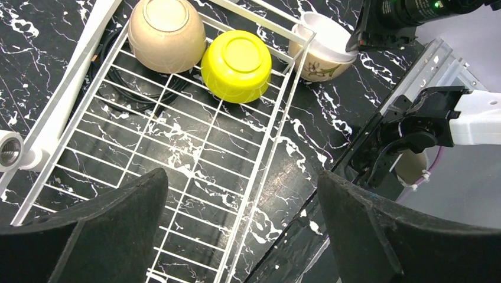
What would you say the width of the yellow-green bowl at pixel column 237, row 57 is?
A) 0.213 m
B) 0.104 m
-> B) 0.104 m
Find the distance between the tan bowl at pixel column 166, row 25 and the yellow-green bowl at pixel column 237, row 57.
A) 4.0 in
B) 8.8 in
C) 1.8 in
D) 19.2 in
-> A) 4.0 in
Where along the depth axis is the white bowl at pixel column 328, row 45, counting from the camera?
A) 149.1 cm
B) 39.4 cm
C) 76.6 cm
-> B) 39.4 cm
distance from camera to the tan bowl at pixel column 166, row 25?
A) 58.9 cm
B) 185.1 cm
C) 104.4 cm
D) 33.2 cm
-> D) 33.2 cm
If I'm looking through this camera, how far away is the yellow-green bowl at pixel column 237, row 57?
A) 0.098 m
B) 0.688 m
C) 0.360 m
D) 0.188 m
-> C) 0.360 m
